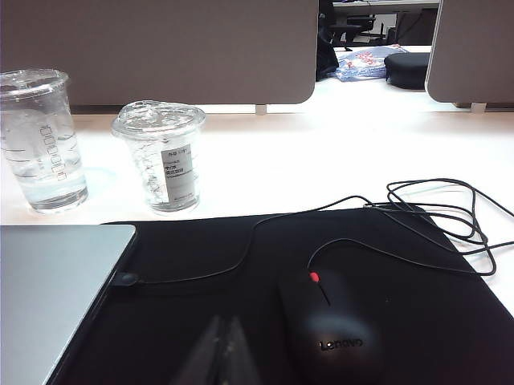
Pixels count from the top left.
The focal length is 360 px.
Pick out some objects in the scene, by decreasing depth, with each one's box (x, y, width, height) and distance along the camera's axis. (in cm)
- clear plastic bag: [329, 45, 78, 36]; 92.6 cm
- black pouch: [384, 53, 46, 37]; 81.9 cm
- gray desk divider: [2, 0, 316, 107]; 65.6 cm
- silver laptop: [426, 0, 88, 103]; 63.0 cm
- clear plastic cup: [0, 69, 88, 144]; 37.8 cm
- clear plastic cup: [112, 100, 94, 112]; 35.0 cm
- silver laptop: [0, 225, 135, 160]; 29.4 cm
- black mouse pad: [60, 209, 454, 176]; 26.5 cm
- black computer mouse: [279, 269, 104, 116]; 22.7 cm

